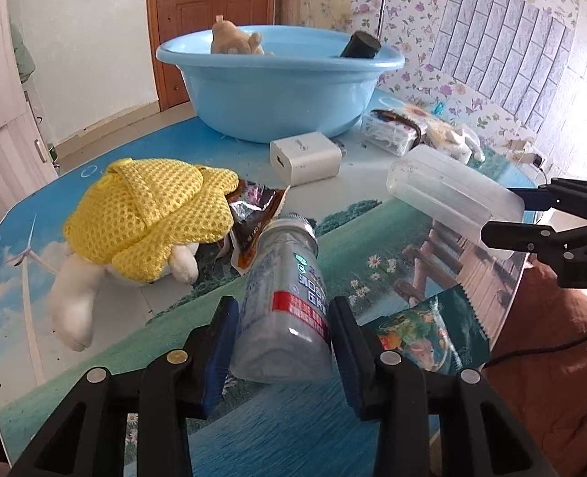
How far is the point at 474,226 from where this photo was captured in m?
0.168

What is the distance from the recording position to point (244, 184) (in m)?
0.164

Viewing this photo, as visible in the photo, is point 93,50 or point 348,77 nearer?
point 348,77

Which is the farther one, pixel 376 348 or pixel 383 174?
pixel 383 174

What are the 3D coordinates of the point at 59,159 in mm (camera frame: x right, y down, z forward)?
(-1306, -440, 1105)

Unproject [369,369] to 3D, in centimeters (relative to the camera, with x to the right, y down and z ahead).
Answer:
(2.2, 3.8, 7.3)

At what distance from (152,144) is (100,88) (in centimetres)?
140.6

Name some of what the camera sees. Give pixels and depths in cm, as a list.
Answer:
- blue basin [280, 87]: 18.3 cm

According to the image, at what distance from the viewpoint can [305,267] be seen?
0.123m

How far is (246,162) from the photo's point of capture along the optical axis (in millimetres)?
231

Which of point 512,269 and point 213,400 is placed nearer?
point 213,400

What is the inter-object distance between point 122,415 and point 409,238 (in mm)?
189

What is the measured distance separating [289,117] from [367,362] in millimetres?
194

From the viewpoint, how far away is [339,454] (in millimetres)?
95

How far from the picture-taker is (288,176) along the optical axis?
0.203 m

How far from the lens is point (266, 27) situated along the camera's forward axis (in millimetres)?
309

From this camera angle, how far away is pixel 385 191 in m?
0.217

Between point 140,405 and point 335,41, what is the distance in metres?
0.406
